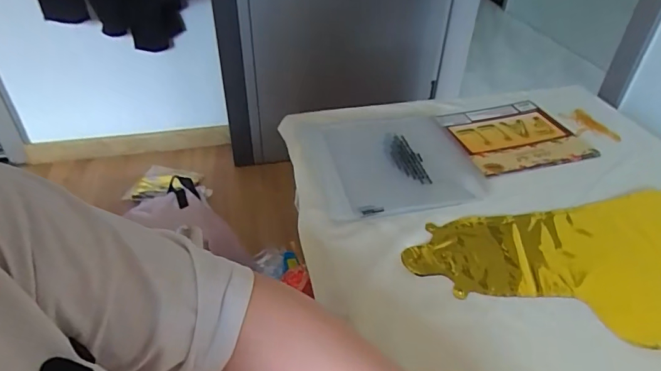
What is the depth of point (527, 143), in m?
0.686
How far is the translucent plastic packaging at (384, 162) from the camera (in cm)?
62.7
